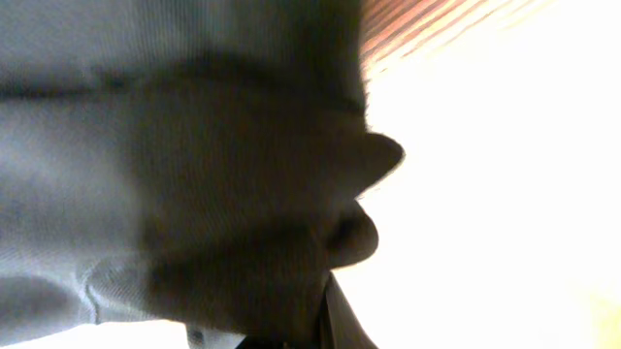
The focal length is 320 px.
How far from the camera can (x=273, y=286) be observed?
83 millimetres
